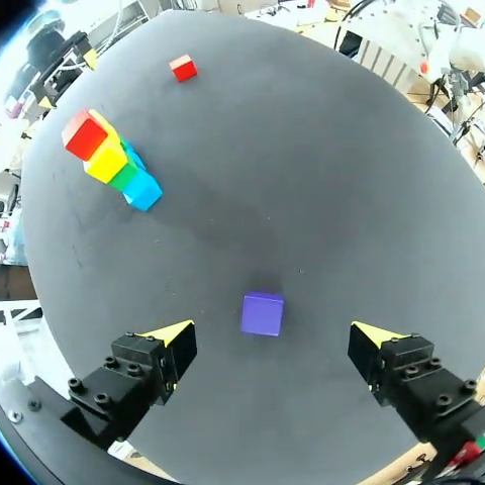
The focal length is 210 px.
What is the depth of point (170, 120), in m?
0.216
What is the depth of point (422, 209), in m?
0.189
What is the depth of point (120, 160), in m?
0.137
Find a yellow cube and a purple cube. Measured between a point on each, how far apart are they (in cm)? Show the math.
Yellow cube: pixel (107, 161), depth ≈ 12.6 cm
Purple cube: pixel (263, 307), depth ≈ 15.9 cm
Difference across the image ≈ 17.4 cm
Depth difference = 15.9 - 12.6 = 3.3 cm
Total distance = sqrt(difference across the image^2 + depth difference^2) = sqrt(17.4^2 + 3.3^2) = 17.7 cm
